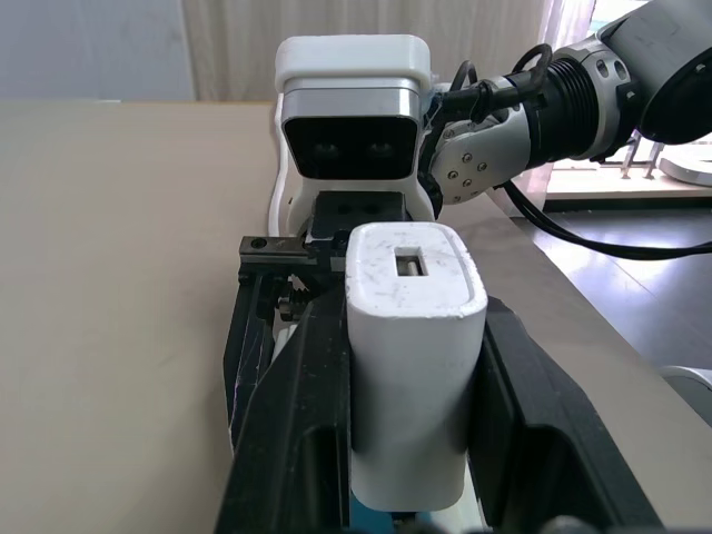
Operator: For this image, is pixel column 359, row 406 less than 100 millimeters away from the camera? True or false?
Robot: true
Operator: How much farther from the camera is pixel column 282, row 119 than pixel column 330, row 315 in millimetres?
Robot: about 57 millimeters
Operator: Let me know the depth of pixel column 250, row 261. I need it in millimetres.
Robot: about 164 millimeters
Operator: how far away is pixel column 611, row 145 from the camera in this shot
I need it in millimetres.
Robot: about 258 millimeters
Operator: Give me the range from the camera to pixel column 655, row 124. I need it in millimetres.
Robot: about 240 millimeters
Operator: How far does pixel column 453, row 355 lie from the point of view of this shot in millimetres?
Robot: about 68 millimeters
